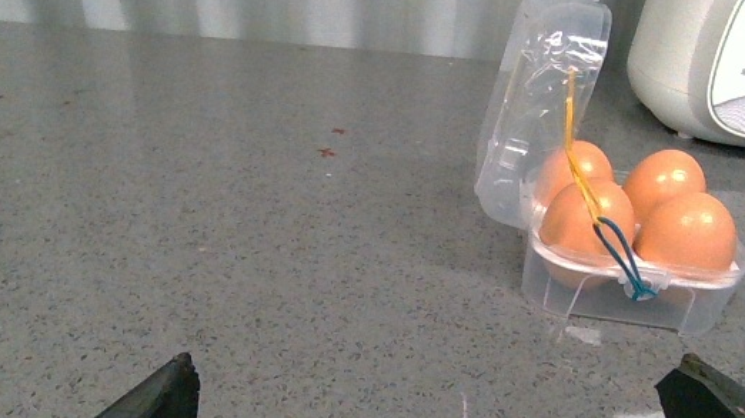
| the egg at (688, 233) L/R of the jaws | Right. |
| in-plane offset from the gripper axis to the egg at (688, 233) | Right: 5.0 inches, down: 1.9 inches. |
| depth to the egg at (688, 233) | 9.8 inches. |
